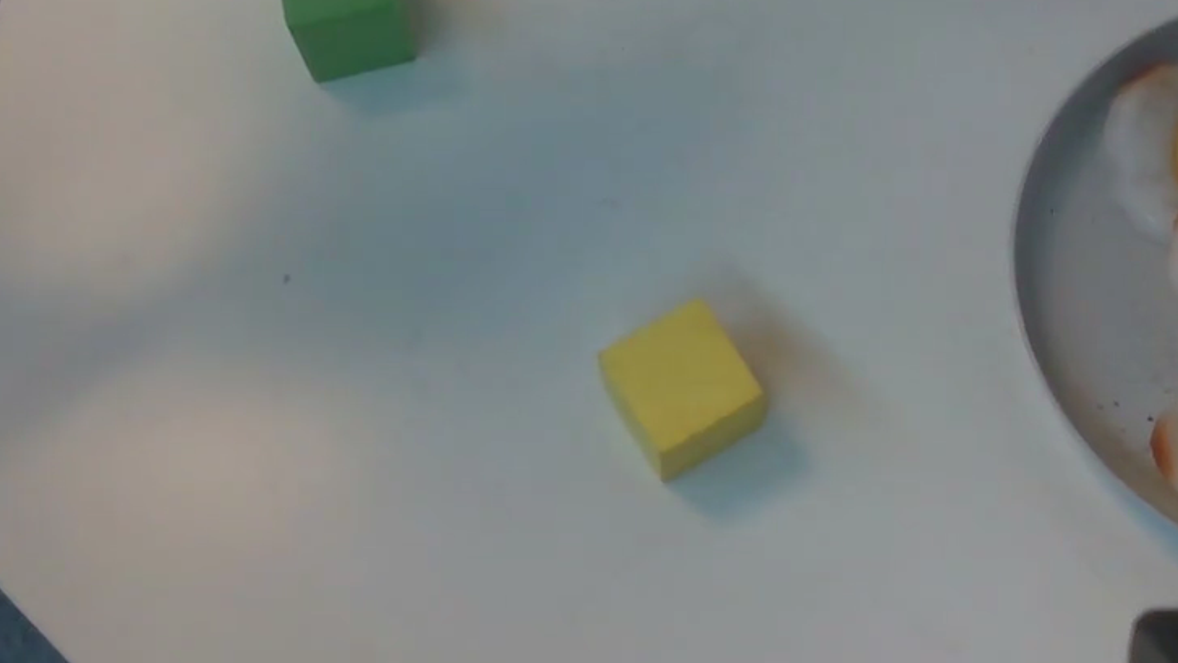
Judging by the image, how wide do you think the yellow cube @ (684, 389) is? Round it.
4 centimetres
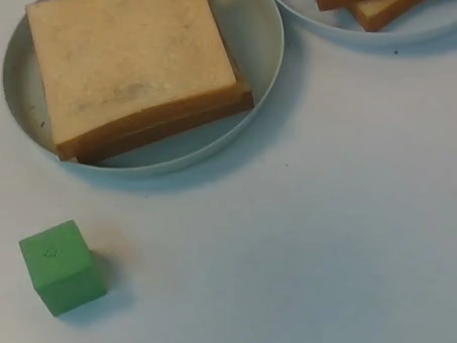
Judging by the image, how wide do you think the green cube @ (56, 256) is? Round it.
4 centimetres
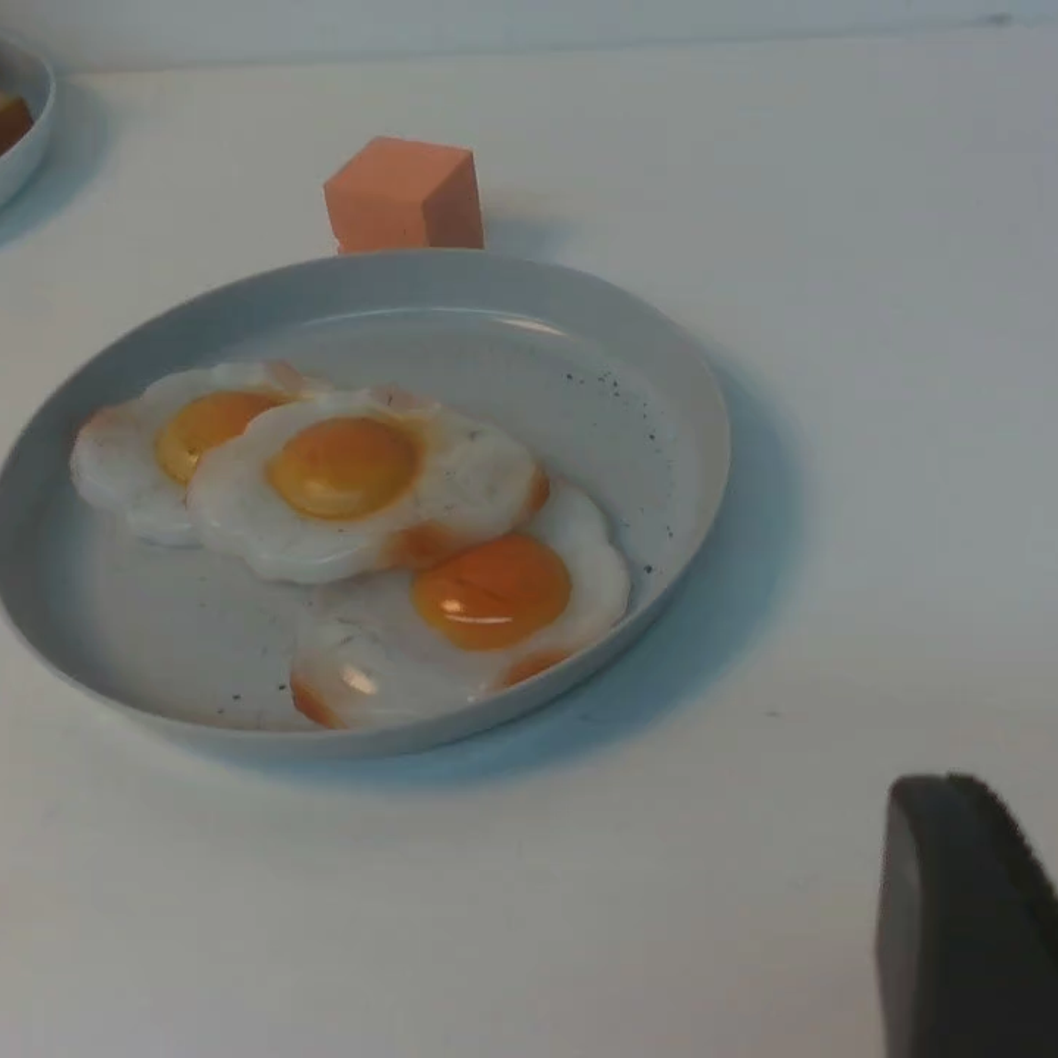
Judging by the image, how wide do you think the orange block @ (404, 193) is? Round it.
5 centimetres
